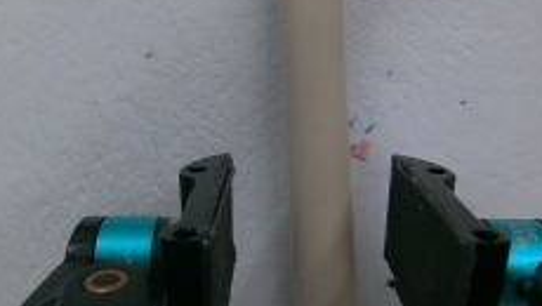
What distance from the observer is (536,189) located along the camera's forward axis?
12.1cm

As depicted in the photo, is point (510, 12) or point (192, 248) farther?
point (510, 12)

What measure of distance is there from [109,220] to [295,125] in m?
0.051

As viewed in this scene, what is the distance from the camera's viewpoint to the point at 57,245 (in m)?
0.117

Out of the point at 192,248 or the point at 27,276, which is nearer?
the point at 192,248

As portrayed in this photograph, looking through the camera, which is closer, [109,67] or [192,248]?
[192,248]

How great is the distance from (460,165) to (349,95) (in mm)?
31

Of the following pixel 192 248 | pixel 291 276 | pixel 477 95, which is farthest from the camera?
pixel 477 95

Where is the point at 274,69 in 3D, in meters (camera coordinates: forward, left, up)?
(0.128, -0.001, 0.021)

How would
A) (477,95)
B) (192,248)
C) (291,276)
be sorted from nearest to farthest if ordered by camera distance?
(192,248)
(291,276)
(477,95)

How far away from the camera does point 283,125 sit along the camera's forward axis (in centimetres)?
12.2

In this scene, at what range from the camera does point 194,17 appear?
13.1 centimetres

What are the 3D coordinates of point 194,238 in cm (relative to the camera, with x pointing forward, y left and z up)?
(6.9, 1.1, -1.2)

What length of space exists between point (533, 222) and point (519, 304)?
14mm

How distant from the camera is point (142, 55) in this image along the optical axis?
0.423 feet

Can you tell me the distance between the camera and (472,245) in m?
0.069

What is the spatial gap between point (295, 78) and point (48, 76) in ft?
0.202

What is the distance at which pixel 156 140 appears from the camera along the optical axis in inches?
4.87

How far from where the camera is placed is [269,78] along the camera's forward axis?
127 mm

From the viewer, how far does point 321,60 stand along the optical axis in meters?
0.125

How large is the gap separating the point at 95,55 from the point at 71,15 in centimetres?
1.3

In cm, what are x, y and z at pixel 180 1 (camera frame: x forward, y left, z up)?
(13.2, 2.3, 3.9)
